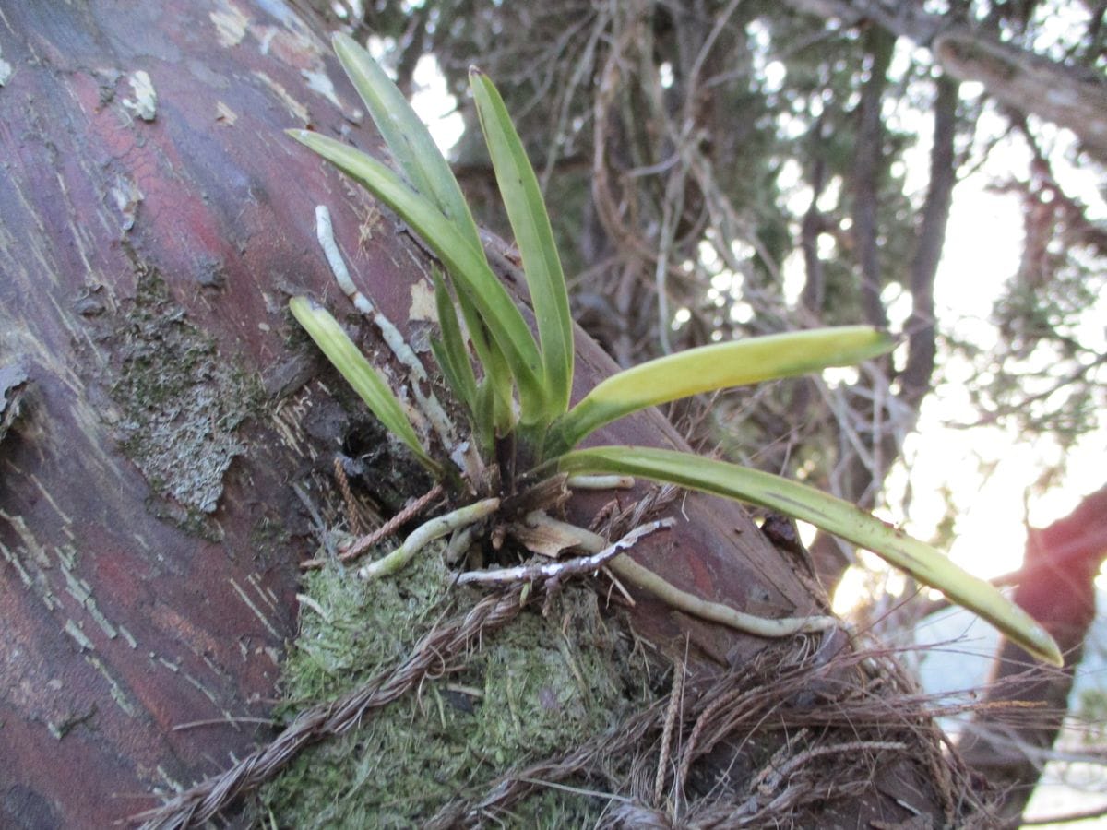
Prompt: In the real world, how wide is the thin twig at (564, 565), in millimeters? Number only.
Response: 2

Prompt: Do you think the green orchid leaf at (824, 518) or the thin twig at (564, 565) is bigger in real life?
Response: green orchid leaf

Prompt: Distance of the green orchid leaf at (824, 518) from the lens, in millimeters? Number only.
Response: 145

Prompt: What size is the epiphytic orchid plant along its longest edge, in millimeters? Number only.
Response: 128

